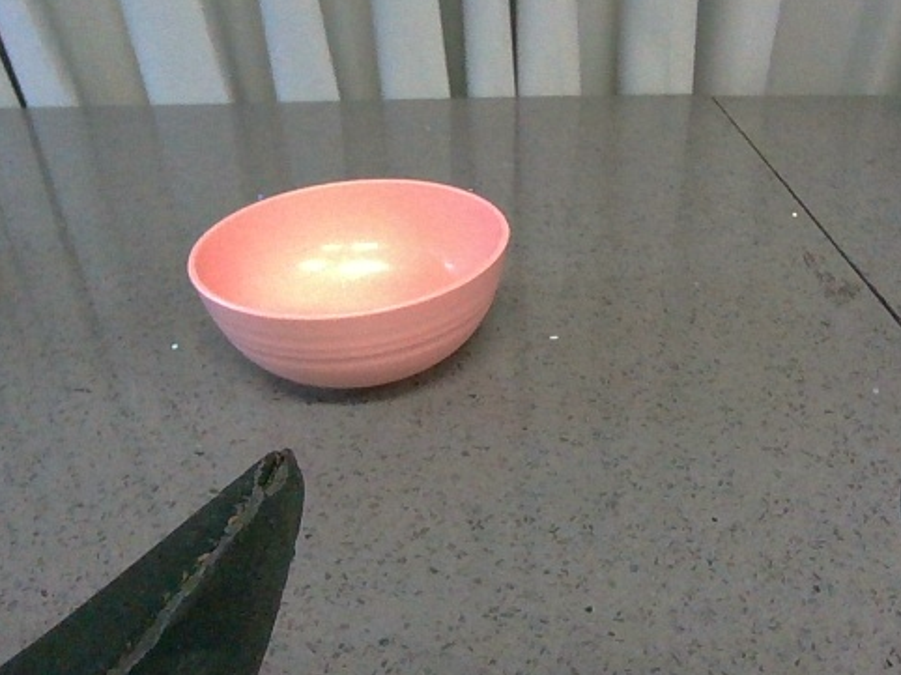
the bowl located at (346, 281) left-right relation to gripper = left
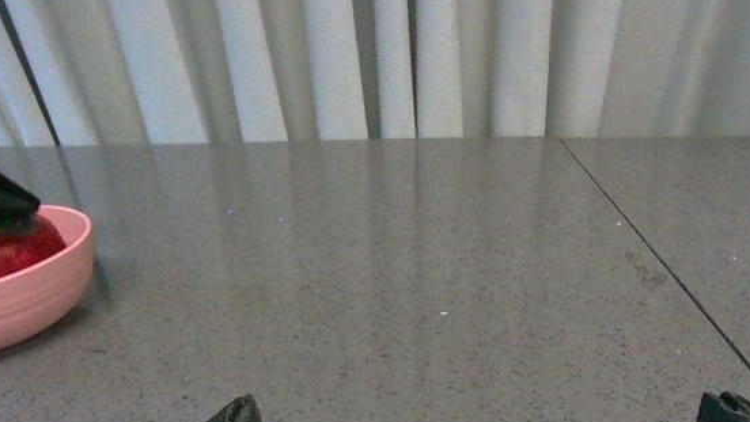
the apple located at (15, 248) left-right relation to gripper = left
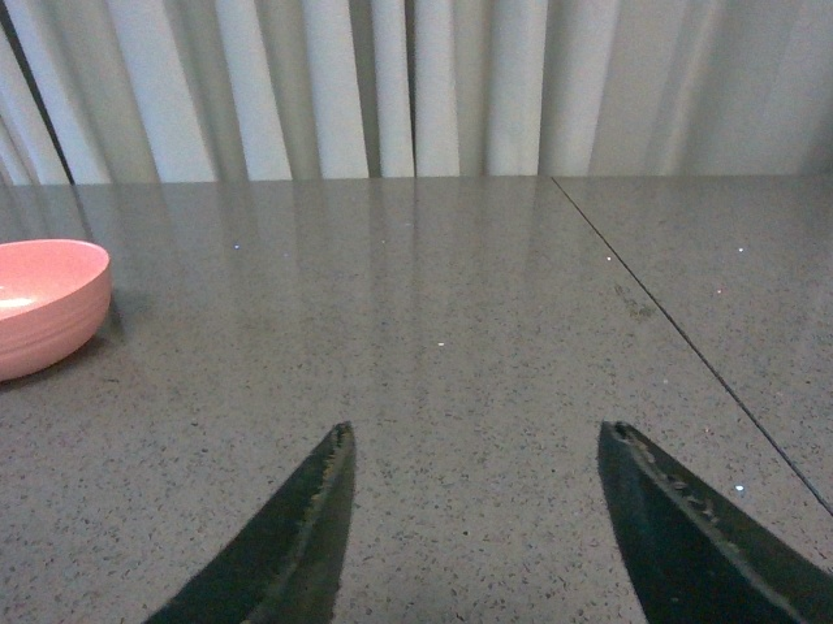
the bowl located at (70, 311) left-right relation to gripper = left
